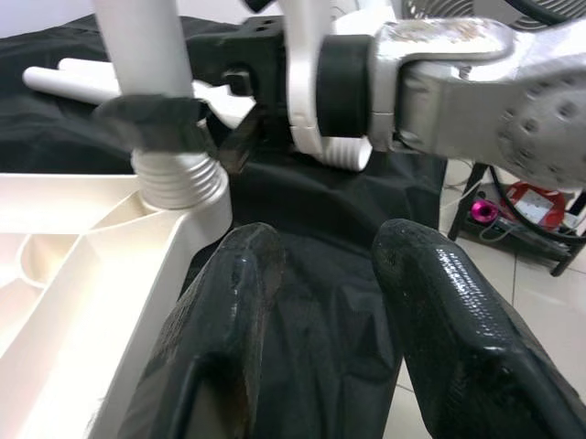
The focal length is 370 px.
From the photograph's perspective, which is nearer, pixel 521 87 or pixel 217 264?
pixel 217 264

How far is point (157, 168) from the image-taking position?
22.1 cm

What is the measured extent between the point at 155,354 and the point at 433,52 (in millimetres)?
144

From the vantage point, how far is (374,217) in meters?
0.293

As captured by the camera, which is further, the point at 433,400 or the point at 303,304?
the point at 303,304

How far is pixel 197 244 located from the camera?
258 mm

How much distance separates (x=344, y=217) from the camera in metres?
0.291

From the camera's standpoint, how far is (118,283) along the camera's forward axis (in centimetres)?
23.3

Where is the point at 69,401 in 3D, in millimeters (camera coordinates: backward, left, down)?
(-184, 113, 92)

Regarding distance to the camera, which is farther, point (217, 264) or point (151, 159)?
point (151, 159)

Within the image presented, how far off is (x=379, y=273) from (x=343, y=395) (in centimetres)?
13.5

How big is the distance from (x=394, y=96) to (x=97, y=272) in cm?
20.0

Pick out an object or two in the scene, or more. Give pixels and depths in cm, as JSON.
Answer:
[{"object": "threaded collar", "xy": [179, 175], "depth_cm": 22.6}]

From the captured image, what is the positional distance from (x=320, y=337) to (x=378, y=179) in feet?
0.476

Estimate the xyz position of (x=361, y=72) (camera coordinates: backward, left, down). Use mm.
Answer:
(-154, -27, -59)

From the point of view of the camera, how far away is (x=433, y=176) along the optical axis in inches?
13.04

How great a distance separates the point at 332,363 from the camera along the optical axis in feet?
0.704

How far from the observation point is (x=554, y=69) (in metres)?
0.131
